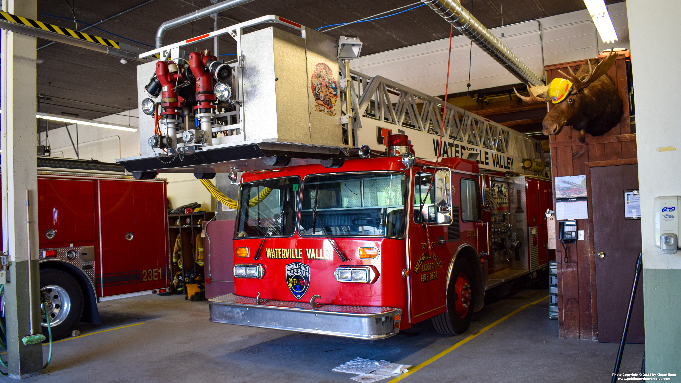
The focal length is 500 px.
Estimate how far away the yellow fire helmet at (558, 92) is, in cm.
584.4
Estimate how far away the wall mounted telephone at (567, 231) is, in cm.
634.4
